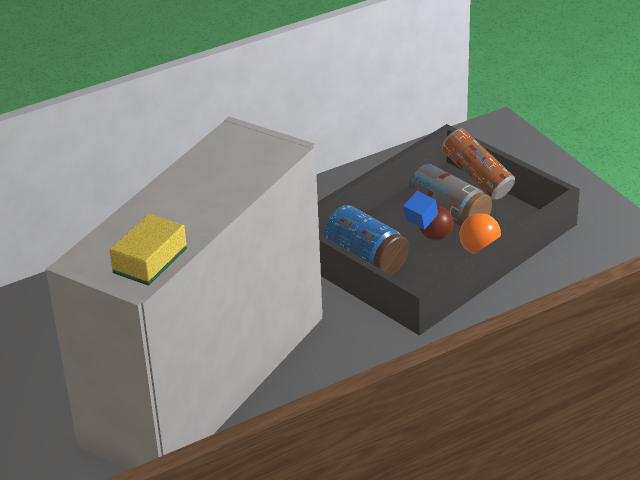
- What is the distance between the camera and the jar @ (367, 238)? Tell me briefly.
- Close to 2.50 metres.
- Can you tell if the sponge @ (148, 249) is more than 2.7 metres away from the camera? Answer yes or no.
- no
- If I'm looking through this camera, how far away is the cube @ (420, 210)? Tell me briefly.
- It's 2.53 metres away.
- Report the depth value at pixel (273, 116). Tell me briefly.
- Looks like 2.85 metres.
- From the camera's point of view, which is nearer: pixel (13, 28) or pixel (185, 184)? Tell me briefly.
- The closer one is pixel (185, 184).
